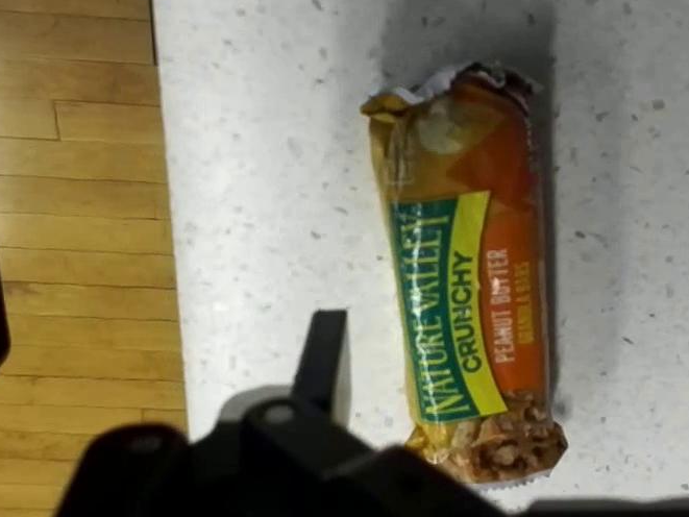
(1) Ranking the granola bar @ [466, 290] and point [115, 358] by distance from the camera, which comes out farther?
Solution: point [115, 358]
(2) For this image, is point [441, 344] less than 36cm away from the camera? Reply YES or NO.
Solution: YES
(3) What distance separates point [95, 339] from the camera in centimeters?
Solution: 130.7cm
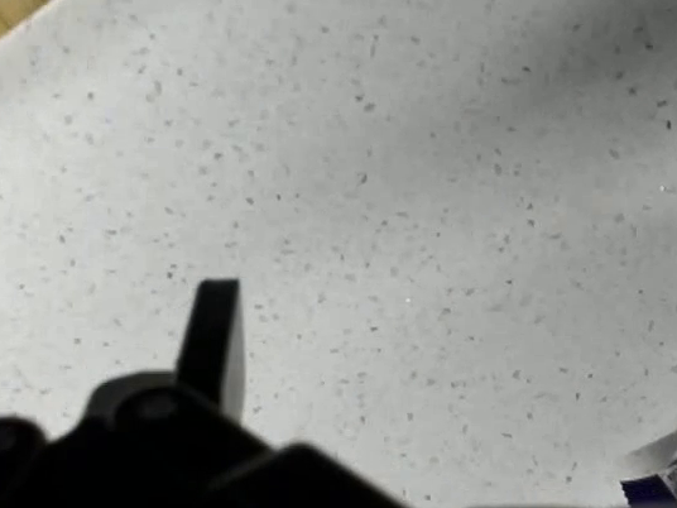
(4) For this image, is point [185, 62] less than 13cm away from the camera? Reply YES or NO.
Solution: NO
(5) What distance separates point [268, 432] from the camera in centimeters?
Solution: 33.5cm
